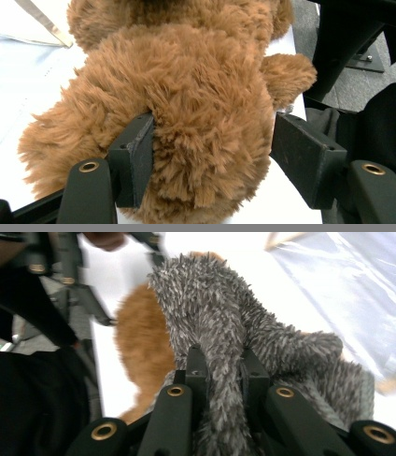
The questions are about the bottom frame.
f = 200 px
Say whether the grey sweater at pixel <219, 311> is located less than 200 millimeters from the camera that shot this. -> Yes.
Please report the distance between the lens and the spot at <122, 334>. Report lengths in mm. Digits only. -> 183
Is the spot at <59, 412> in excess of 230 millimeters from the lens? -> Yes.
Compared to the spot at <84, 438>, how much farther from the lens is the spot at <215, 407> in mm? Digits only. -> 21
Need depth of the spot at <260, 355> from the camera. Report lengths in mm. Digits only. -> 109
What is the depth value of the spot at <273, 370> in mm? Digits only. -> 105
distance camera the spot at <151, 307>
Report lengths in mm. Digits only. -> 184
